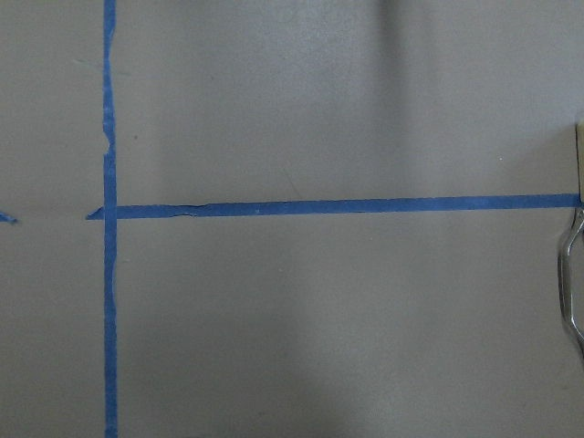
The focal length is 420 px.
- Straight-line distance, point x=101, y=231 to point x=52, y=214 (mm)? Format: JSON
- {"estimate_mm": 41}
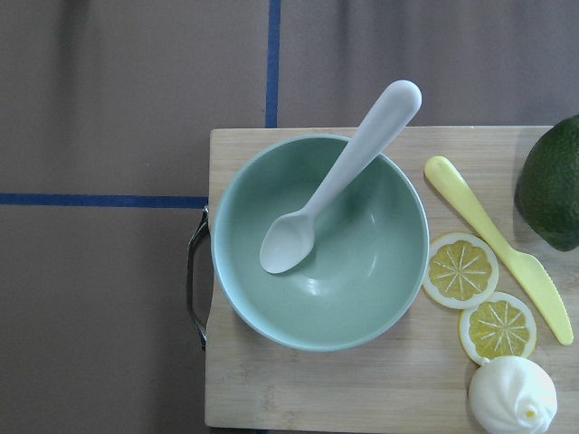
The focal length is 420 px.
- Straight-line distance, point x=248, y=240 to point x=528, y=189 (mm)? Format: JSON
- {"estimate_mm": 207}
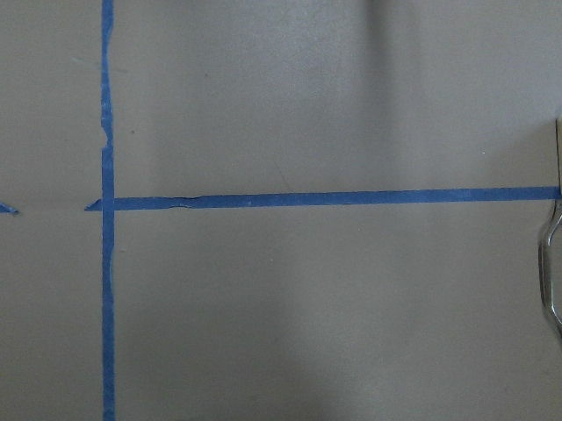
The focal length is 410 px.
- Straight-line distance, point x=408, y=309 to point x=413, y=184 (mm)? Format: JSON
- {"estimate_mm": 97}
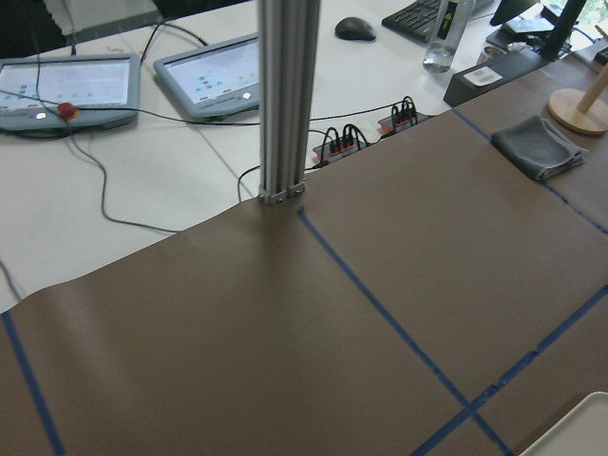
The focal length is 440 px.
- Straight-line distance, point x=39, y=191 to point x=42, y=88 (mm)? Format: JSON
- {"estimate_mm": 279}
